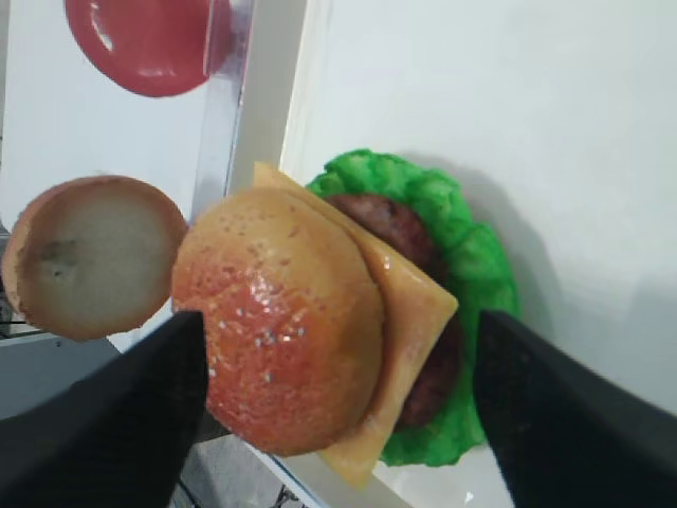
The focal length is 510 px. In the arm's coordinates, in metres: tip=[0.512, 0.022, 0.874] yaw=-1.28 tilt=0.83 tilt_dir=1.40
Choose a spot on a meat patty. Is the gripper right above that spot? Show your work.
Meat patty: at (391, 221)
Where the gripper would land: (427, 322)
Gap right in the image ~ -0.017 m
Gap up in the image ~ 0.029 m
Image right, in the arm's axes = (cos(yaw), sin(yaw)) = (cos(-1.28), sin(-1.28)) = (0.287, -0.958)
Image up, in the arm's axes = (-sin(yaw), cos(yaw)) = (0.958, 0.287)
Move = gap right * image right + gap up * image up = -0.017 * (0.287, -0.958) + 0.029 * (0.958, 0.287) = (0.023, 0.025) m
New position = tip + move = (0.512, 0.022) + (0.023, 0.025) = (0.535, 0.047) m
Distance to move = sqrt(0.023**2 + 0.025**2) = 0.034 m
Lined up (within 0.02 m)? 0.034 >= 0.02, so no
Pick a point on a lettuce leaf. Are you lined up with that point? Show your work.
Lettuce leaf: at (480, 279)
Where the gripper would land: (427, 322)
Gap right in the image ~ 0.000 m
Gap up in the image ~ 0.009 m
Image right, in the arm's axes = (cos(yaw), sin(yaw)) = (cos(-1.28), sin(-1.28)) = (0.287, -0.958)
Image up, in the arm's axes = (-sin(yaw), cos(yaw)) = (0.958, 0.287)
Move = gap right * image right + gap up * image up = 0.000 * (0.287, -0.958) + 0.009 * (0.958, 0.287) = (0.009, 0.003) m
New position = tip + move = (0.512, 0.022) + (0.009, 0.003) = (0.521, 0.025) m
Distance to move = sqrt(0.009**2 + 0.003**2) = 0.009 m
Lined up (within 0.02 m)? 0.009 < 0.02, so yes
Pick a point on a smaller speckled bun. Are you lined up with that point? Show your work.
Smaller speckled bun: at (280, 285)
Where the gripper would land: (427, 322)
Gap right in the image ~ -0.033 m
Gap up in the image ~ 0.010 m
Image right, in the arm's axes = (cos(yaw), sin(yaw)) = (cos(-1.28), sin(-1.28)) = (0.287, -0.958)
Image up, in the arm's axes = (-sin(yaw), cos(yaw)) = (0.958, 0.287)
Move = gap right * image right + gap up * image up = -0.033 * (0.287, -0.958) + 0.010 * (0.958, 0.287) = (0.000, 0.034) m
New position = tip + move = (0.512, 0.022) + (0.000, 0.034) = (0.512, 0.056) m
Distance to move = sqrt(0.000**2 + 0.034**2) = 0.034 m
Lined up (within 0.02 m)? 0.034 >= 0.02, so no
